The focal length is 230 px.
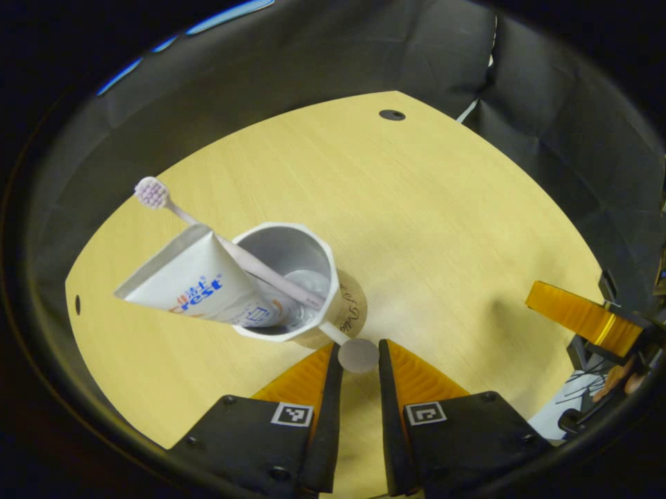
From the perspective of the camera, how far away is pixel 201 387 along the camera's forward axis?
18.8cm

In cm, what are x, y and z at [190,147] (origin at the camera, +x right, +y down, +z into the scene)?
(-31.9, -24.8, 35.3)

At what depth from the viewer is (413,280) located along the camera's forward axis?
0.768 feet

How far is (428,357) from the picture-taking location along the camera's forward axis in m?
0.192

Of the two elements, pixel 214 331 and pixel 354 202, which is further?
pixel 354 202

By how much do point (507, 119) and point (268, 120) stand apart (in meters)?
0.665

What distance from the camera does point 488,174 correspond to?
0.290m

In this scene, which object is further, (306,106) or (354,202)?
(306,106)

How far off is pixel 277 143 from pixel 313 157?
3.62 inches

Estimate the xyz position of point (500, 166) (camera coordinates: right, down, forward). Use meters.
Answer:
(0.303, -0.179, 0.291)

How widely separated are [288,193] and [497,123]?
665 mm

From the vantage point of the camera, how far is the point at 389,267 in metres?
0.244

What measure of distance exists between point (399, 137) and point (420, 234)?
227 millimetres

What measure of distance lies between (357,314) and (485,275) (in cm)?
16.7

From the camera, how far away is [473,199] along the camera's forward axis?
27.3 cm

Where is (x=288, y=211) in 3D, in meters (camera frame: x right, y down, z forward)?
(-0.060, -0.058, 0.286)

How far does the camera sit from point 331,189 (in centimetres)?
29.5

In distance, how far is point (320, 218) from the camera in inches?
10.91

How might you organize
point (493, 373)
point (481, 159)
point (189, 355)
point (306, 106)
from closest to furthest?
point (493, 373), point (189, 355), point (481, 159), point (306, 106)

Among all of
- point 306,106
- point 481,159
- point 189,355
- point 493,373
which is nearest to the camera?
point 493,373

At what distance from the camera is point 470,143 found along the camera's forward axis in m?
0.328

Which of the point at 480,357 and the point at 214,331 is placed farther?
the point at 214,331

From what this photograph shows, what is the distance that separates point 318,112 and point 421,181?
293mm
